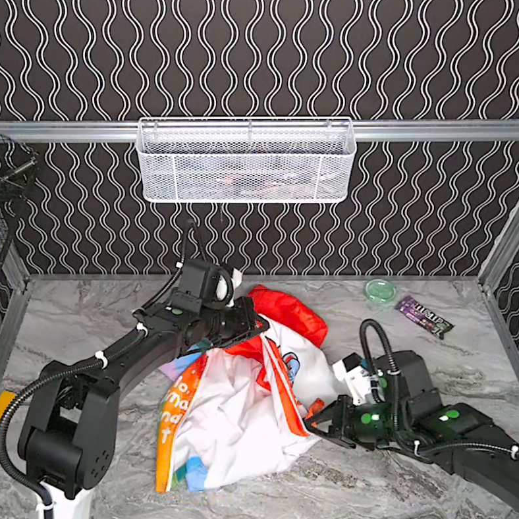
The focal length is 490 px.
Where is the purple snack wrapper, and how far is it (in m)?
(408, 305), 1.150 m
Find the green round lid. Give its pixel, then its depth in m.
(382, 294), 1.178 m
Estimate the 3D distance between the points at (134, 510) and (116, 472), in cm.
8.5
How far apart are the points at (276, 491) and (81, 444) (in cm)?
46.7
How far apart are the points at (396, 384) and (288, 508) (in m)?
0.346
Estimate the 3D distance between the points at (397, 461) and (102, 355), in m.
0.624
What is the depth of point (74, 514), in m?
0.572
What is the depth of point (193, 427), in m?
0.933
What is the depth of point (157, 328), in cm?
68.2
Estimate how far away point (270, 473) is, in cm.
90.8
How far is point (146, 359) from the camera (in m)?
0.634
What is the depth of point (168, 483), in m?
0.889
